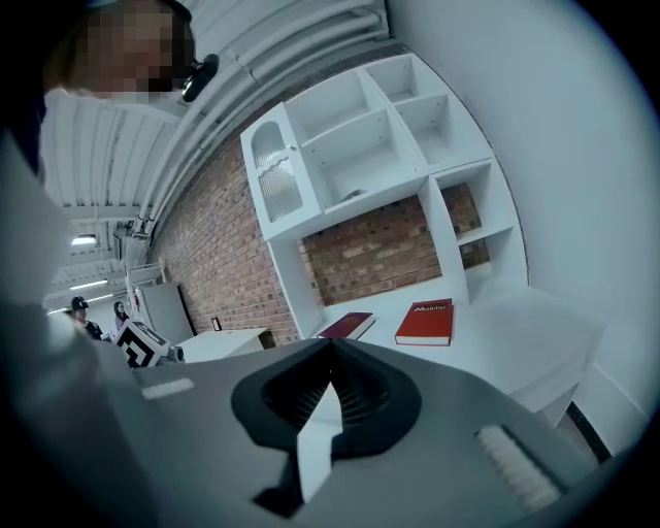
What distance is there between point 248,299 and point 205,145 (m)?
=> 1.487 m
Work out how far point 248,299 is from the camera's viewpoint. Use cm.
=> 115.1 cm
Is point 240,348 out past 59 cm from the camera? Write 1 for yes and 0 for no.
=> 1
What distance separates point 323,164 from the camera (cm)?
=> 72.3 cm
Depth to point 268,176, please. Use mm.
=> 613 mm
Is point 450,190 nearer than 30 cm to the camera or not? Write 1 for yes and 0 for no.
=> 0
